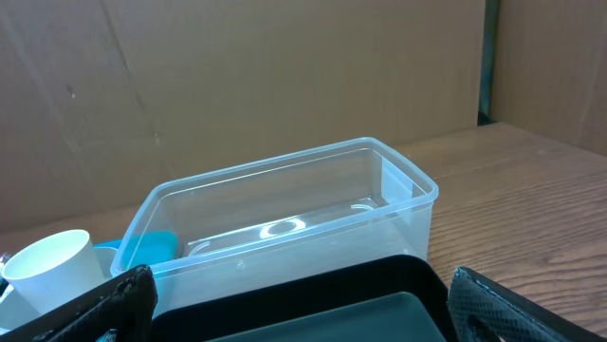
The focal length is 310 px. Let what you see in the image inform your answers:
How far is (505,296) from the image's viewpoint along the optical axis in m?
0.072

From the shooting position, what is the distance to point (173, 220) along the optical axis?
16.86 inches

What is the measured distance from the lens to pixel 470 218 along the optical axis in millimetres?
399

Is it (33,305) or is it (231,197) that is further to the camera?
(231,197)

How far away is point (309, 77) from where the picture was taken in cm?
57.0

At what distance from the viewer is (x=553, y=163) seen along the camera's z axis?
1.596 feet

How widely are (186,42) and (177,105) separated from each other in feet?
0.362

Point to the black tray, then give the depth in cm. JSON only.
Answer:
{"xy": [360, 304], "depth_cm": 30.6}

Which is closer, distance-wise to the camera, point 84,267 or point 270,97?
point 84,267

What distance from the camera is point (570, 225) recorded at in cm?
35.7

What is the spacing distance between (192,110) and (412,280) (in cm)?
45.7

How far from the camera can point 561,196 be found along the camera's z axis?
410 millimetres

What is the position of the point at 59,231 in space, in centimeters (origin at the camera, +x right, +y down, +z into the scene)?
(-44.9, 11.5, 56.6)

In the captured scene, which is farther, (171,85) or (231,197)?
(171,85)

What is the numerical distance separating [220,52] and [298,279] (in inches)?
16.06

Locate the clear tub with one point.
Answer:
(284,218)

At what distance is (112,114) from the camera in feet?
1.772

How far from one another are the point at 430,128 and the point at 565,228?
0.341m

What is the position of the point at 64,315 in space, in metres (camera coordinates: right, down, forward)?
(-0.049, 0.030, 0.062)
